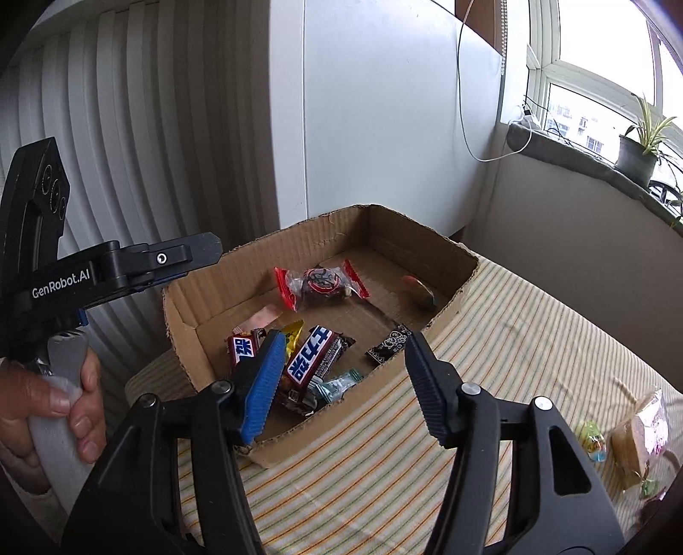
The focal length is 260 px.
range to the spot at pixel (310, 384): 0.173 meters.
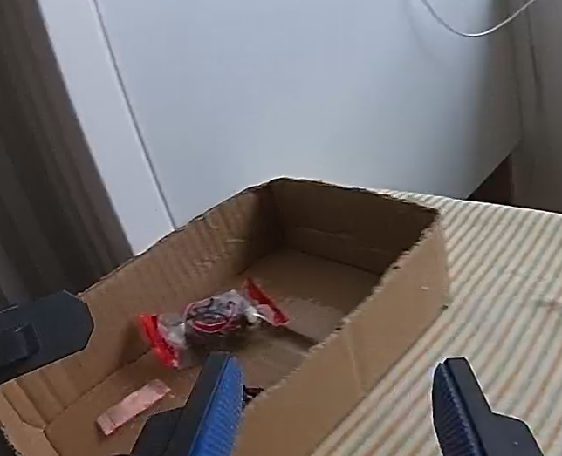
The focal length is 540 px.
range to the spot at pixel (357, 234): 0.371 meters.
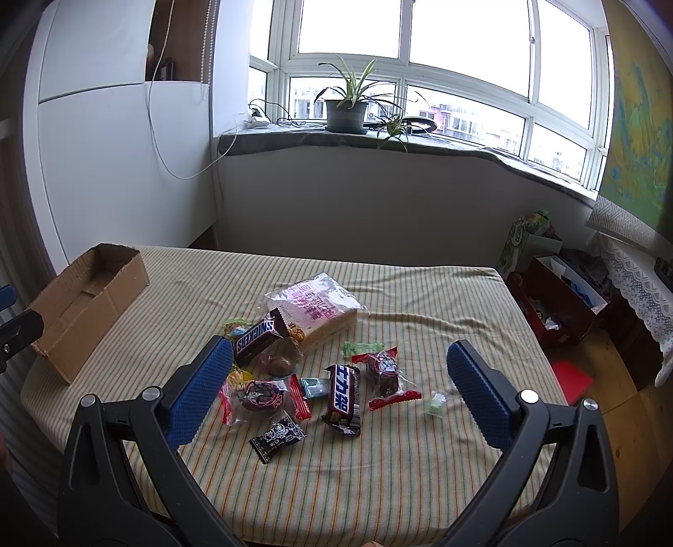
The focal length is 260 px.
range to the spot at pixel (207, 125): 0.701 meters.
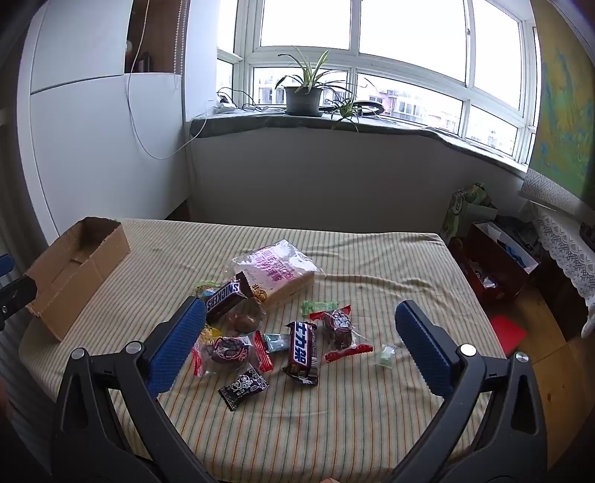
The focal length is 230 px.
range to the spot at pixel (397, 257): 0.395 meters.
